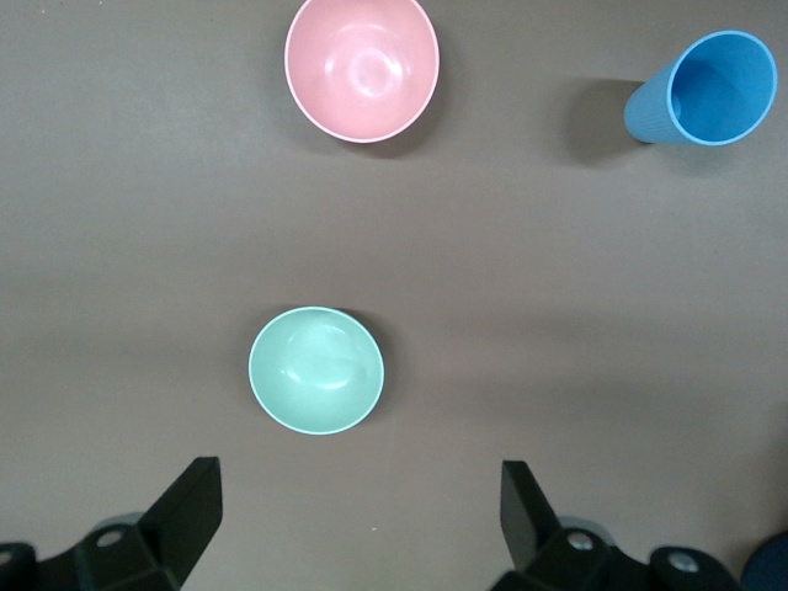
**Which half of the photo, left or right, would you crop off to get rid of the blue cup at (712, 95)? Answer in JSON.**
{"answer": "right"}

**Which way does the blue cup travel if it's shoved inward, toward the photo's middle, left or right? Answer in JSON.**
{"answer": "left"}

